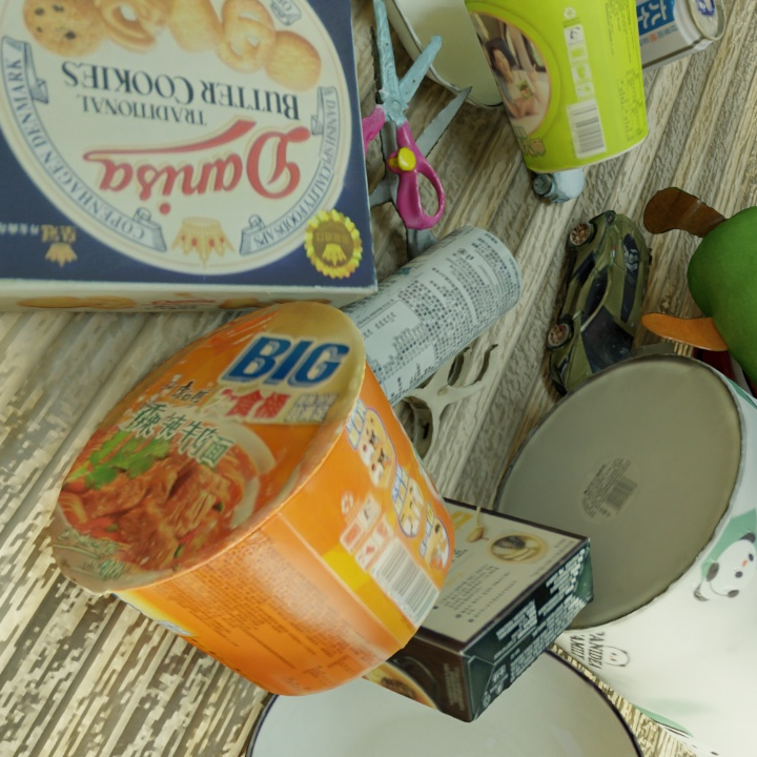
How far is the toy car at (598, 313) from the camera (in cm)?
70.7
